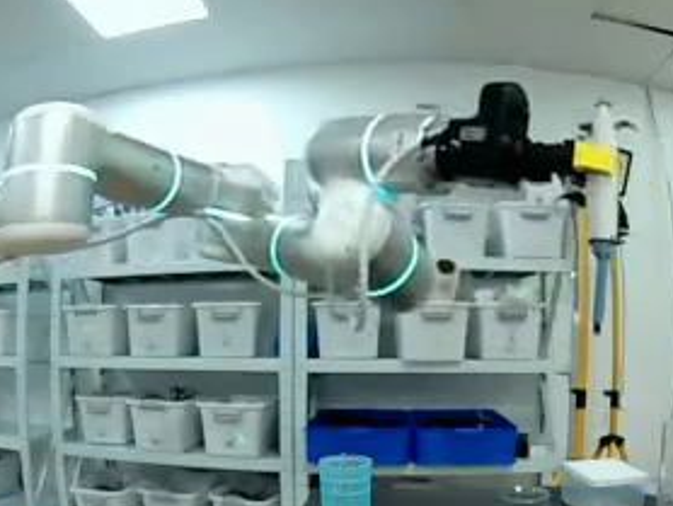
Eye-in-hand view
The photo places pixel column 354, row 100 at a depth of 278 centimetres.
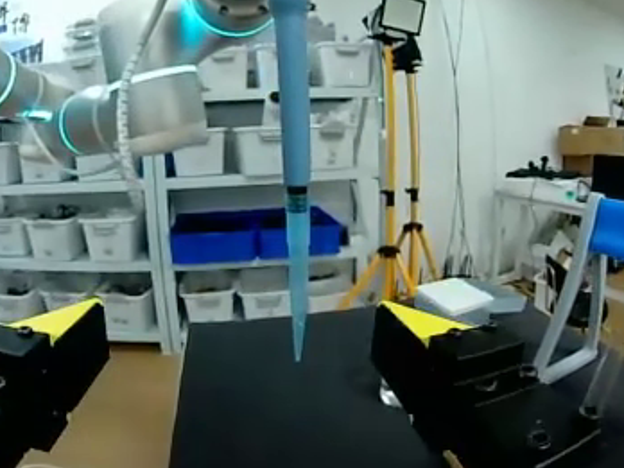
The photo places pixel column 377, row 22 at a depth of 158 centimetres.
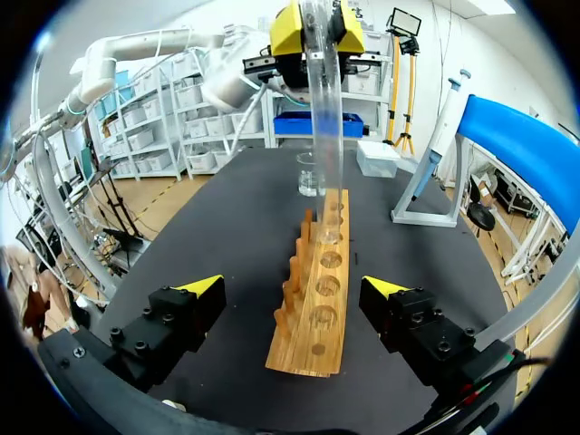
The photo places pixel column 282, row 344 at a depth of 17 centimetres.
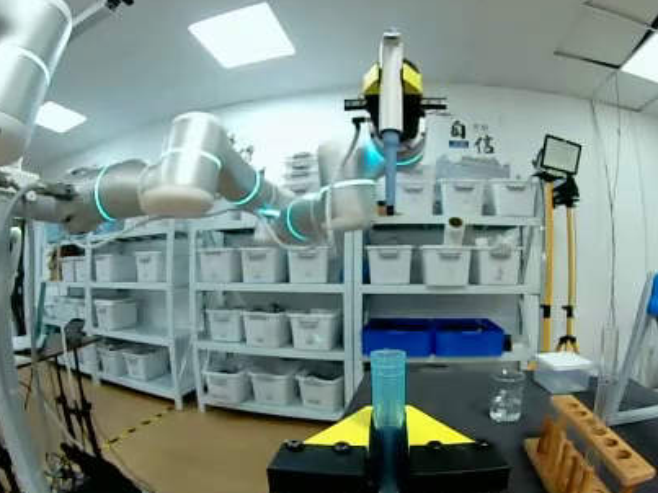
The photo places pixel column 141, row 353 at a depth of 265 centimetres.
